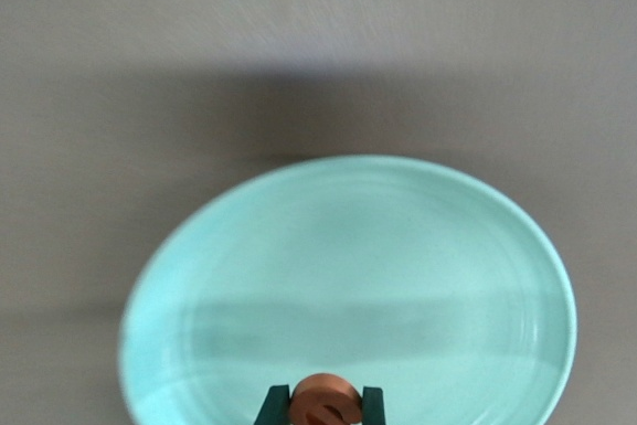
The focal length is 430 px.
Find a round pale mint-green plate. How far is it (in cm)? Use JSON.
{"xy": [386, 272], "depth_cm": 19.1}
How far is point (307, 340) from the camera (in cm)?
20.2
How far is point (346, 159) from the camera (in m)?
0.146
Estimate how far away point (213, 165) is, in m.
0.170
